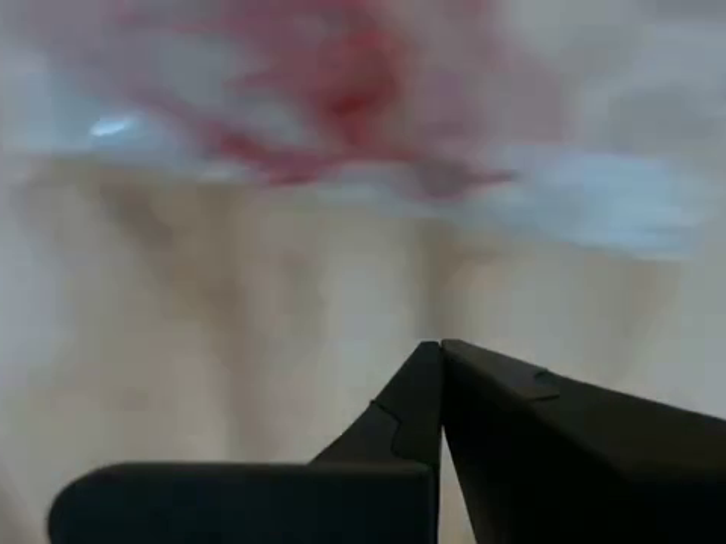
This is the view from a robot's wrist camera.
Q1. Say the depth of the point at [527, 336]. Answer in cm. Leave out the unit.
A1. 15.0

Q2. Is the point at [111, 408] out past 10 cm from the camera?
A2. Yep

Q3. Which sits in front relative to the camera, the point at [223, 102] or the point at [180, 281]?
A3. point at [223, 102]

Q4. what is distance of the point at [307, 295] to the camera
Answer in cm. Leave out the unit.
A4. 14.6

